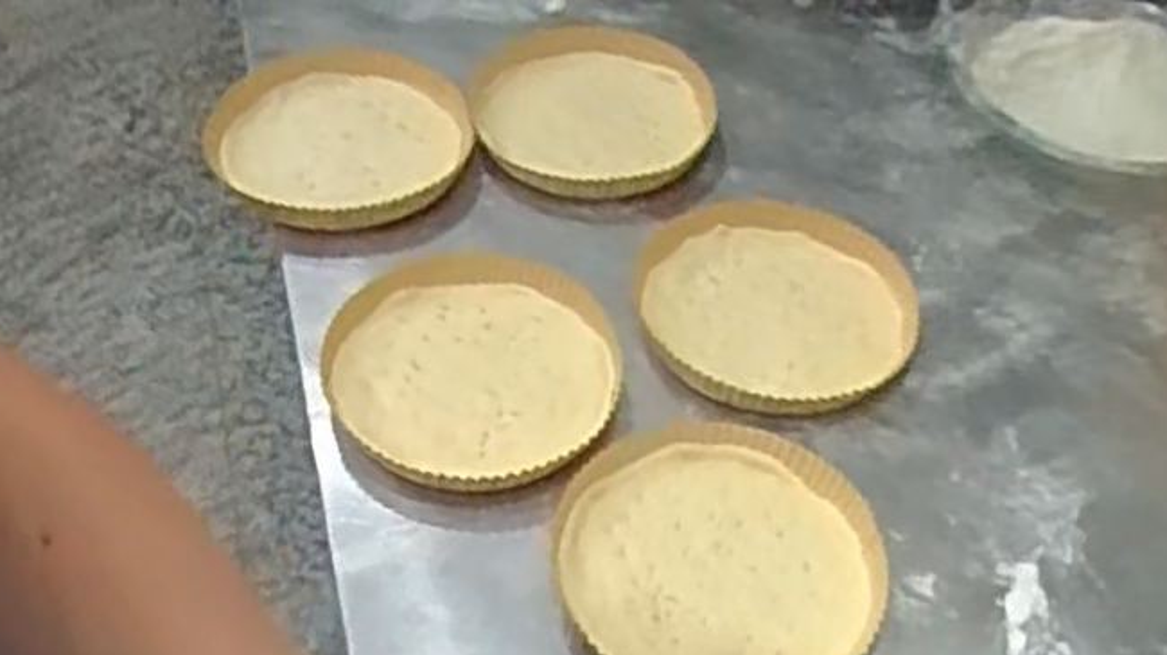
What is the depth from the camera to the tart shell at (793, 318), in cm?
70.2
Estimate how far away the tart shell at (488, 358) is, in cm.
66.1
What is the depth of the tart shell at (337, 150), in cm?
76.5
